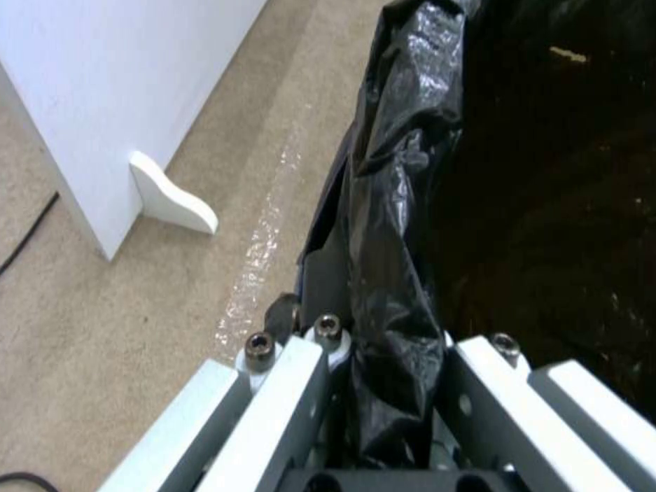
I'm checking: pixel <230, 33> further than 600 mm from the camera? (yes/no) yes
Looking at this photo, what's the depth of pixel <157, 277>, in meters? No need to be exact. 0.59 m
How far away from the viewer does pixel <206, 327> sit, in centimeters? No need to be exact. 56 cm
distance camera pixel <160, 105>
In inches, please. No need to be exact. 24 in
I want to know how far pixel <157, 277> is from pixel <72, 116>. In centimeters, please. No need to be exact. 23 cm
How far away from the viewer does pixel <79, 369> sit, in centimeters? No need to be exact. 50 cm
